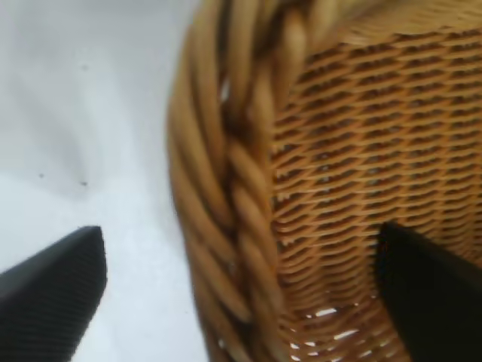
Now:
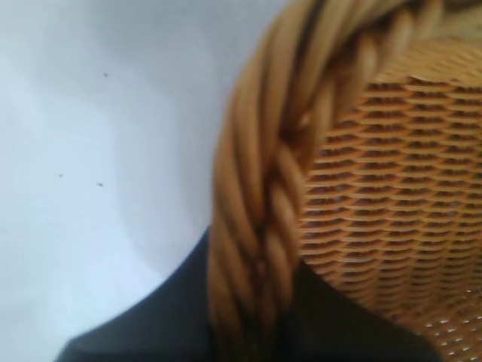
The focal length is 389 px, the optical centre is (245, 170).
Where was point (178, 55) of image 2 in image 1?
[159, 21]
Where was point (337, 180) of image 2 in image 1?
[340, 155]
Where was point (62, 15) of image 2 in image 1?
out of view
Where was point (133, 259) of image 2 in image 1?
[121, 253]
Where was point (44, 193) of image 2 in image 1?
[17, 181]
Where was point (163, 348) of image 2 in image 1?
on the gripper
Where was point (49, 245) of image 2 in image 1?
[26, 240]
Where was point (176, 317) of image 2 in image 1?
on the gripper
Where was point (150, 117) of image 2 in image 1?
[131, 92]
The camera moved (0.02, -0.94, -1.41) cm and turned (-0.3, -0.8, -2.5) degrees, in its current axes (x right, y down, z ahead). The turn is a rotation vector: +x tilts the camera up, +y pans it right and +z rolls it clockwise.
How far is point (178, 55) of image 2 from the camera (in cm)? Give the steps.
In image 1: (159, 21)
Lens distortion: small
Corrected for the turn = (159, 21) rotated by (0.3, 0.8, 2.5) degrees = (171, 16)
Shift in y = 16 - 55 = -39 px
Pixels from centre = 16 - 170 = -154 px
Depth = (focal length · move down - pixels from centre · move ahead) / shift = (389 · (-0.94) - (-154) · (-1.41)) / (-39) = (-365.66 - 217.14) / (-39) = -582.8 / (-39) = 14.9 cm
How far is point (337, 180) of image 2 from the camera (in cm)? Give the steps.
In image 1: (340, 155)
Lens distortion: small
Corrected for the turn = (340, 155) rotated by (0.3, 0.8, 2.5) degrees = (346, 157)
Shift in y = 157 - 180 = -23 px
Pixels from centre = 157 - 170 = -13 px
Depth = (focal length · move down - pixels from centre · move ahead) / shift = (389 · (-0.94) - (-13) · (-1.41)) / (-23) = (-365.66 - 18.33) / (-23) = -383.99 / (-23) = 16.7 cm
